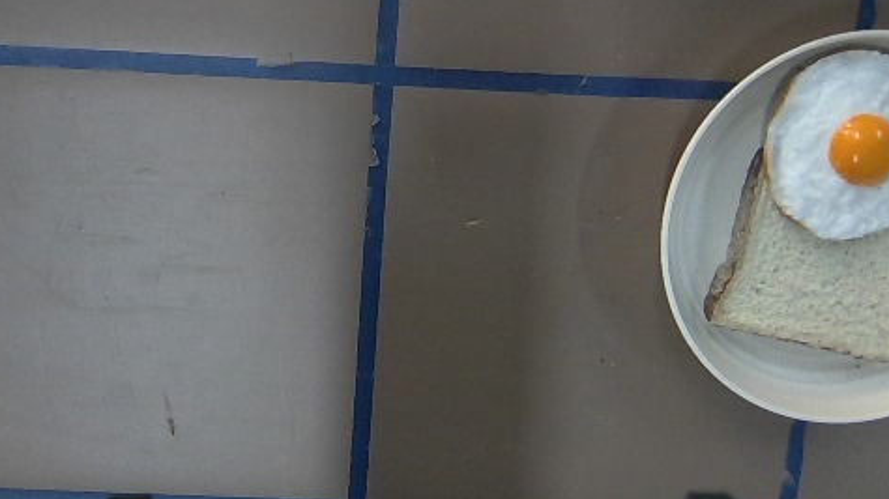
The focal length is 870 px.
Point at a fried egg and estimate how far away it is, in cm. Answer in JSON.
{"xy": [852, 131], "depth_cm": 41.1}
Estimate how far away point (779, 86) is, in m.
0.422
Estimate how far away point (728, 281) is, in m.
0.435
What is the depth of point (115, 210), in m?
0.444
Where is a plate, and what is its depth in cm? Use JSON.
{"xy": [785, 378], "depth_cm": 45.2}
